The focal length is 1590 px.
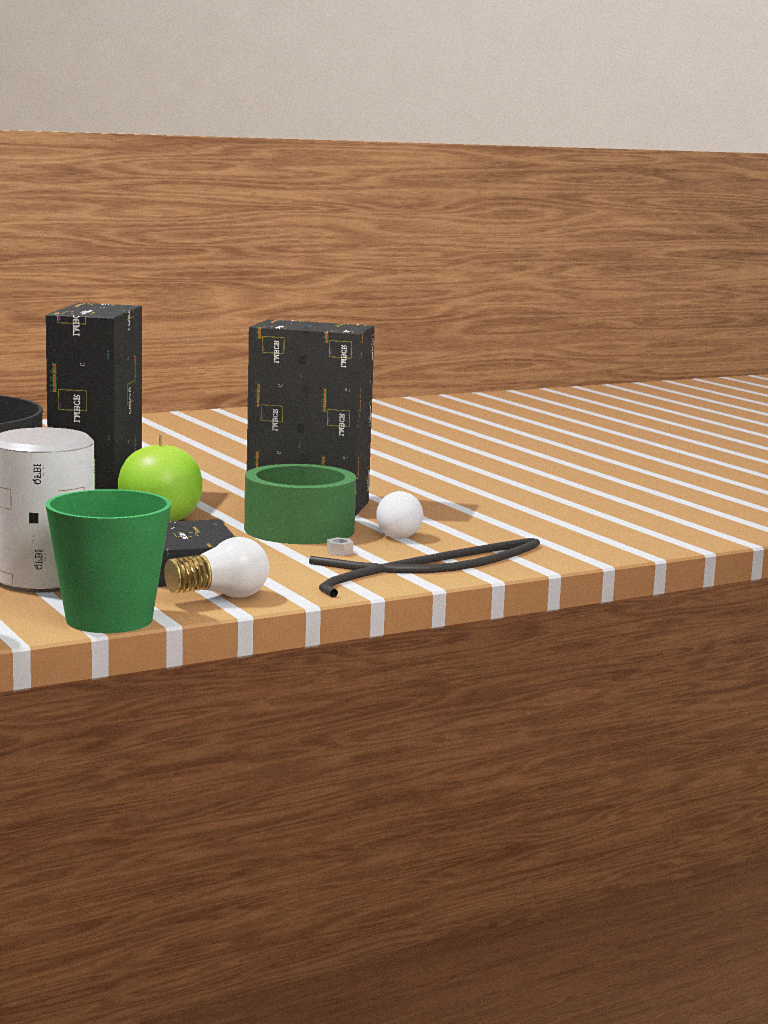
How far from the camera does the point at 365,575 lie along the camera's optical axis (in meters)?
1.228

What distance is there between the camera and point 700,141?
330.9cm

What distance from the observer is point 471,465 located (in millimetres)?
1650

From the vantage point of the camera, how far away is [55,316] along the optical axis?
53.12 inches

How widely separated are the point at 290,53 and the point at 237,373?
2.157 metres

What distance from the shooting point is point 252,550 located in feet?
3.767

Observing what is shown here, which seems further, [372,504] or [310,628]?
[372,504]

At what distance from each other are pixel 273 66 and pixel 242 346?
2.173m

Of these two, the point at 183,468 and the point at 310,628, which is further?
the point at 183,468

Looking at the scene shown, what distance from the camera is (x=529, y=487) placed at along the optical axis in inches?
61.36

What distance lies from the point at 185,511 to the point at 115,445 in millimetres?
88

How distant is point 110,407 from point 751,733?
148.7 centimetres

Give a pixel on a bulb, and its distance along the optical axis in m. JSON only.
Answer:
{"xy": [221, 569], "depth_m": 1.138}

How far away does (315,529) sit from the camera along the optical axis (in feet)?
4.323

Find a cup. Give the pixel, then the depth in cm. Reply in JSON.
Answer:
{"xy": [108, 556], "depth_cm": 105.3}

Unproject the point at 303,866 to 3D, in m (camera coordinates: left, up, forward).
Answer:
(0.108, -0.478, 2.137)

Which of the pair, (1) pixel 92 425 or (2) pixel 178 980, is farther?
(2) pixel 178 980

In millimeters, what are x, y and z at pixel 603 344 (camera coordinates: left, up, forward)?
(-304, 232, 2197)

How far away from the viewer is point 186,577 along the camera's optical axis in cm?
112.7
